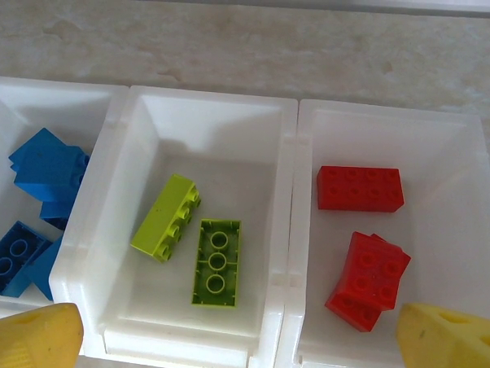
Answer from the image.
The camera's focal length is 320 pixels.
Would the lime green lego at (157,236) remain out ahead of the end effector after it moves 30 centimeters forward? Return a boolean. false
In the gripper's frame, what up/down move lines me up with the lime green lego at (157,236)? 5.2 centimeters down
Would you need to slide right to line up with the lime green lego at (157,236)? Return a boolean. false
